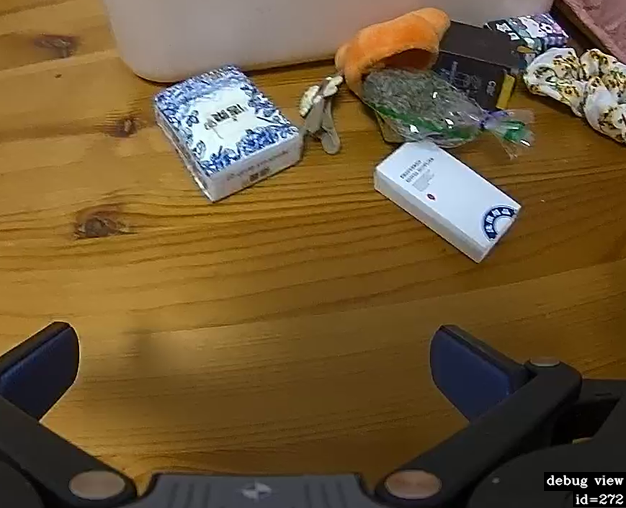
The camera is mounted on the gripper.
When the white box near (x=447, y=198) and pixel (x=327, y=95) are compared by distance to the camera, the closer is the white box near (x=447, y=198).
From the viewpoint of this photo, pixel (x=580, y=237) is two hundred thirty-three millimetres away.
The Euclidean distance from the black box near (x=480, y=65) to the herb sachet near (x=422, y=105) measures fifty-one millimetres.
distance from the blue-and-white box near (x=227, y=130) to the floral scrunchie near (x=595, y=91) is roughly two hundred two millimetres
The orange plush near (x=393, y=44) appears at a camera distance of two hundred thirty-seven millimetres.
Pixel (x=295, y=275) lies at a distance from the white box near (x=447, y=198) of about seventy-two millimetres.
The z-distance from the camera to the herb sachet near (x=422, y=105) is two hundred thirty-three millimetres.
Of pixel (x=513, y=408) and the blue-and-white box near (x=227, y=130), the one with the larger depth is the blue-and-white box near (x=227, y=130).
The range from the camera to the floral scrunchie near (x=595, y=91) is two hundred sixty-one millimetres.
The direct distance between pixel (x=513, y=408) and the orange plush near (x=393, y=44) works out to one hundred ninety-seven millimetres.
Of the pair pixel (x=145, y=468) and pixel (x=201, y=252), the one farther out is pixel (x=201, y=252).
